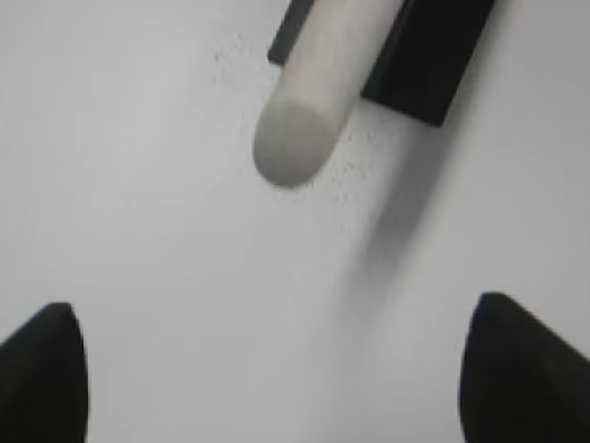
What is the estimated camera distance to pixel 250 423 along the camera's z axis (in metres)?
0.310

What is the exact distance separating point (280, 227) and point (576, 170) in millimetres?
123

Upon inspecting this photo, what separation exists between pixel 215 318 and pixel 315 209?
0.061m

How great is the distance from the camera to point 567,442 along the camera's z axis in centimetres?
8.6

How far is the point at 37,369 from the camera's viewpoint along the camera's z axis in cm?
9.9

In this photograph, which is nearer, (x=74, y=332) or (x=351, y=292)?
(x=74, y=332)

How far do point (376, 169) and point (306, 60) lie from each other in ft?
0.493

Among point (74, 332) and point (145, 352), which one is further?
point (145, 352)

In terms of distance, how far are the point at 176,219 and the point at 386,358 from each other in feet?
0.340

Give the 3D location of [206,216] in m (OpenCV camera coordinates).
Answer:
(-0.037, -0.002, 0.316)

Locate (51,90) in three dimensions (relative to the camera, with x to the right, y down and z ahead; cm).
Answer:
(-10.4, -5.6, 32.2)

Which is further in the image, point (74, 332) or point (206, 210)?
point (206, 210)

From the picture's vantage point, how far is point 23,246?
31.8 centimetres

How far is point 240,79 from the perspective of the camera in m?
0.320

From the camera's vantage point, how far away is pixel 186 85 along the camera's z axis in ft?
1.051

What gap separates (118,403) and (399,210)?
14.0 centimetres

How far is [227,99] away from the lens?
31.9 centimetres

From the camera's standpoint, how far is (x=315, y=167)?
0.565 feet

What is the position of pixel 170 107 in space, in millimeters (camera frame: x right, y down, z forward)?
(-53, -49, 320)

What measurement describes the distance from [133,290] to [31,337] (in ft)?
0.703

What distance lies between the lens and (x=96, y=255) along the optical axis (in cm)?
31.7
